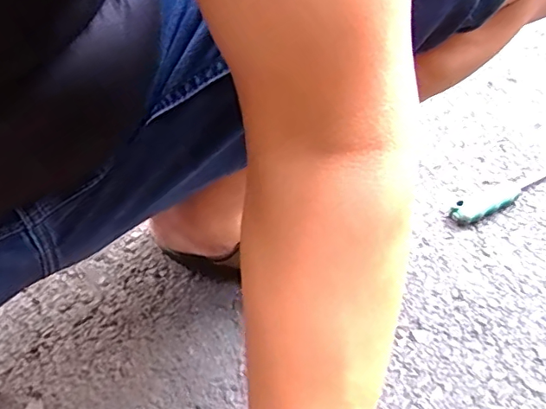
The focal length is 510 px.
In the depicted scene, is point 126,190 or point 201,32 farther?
point 126,190

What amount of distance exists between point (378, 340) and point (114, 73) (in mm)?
180

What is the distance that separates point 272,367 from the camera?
232 millimetres

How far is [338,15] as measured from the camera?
159mm

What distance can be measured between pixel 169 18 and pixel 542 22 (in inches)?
26.88

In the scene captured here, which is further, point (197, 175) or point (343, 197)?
point (197, 175)

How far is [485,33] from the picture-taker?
24.5 centimetres

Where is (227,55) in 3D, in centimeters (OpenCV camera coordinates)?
(-1.7, -5.7, 20.0)

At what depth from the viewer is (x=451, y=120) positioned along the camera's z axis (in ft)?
2.270

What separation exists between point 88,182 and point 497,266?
425mm

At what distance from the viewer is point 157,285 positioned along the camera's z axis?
540 millimetres

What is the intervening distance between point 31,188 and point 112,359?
0.879 feet

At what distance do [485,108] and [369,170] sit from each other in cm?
60.1

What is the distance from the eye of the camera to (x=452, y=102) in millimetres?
716

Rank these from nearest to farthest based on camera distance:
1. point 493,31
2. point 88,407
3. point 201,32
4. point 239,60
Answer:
point 239,60, point 493,31, point 201,32, point 88,407

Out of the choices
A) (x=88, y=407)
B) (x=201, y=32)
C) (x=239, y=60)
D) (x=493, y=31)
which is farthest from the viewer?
(x=88, y=407)

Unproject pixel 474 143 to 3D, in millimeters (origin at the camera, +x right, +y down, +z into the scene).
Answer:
(270, -81, 660)

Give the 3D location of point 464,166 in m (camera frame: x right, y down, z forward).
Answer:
(0.247, -0.049, 0.638)

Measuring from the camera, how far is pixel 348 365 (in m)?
0.218

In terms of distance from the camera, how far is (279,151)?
0.676ft

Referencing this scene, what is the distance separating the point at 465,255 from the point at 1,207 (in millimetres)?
451

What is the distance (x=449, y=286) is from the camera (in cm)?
52.7

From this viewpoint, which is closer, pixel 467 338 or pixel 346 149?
pixel 346 149
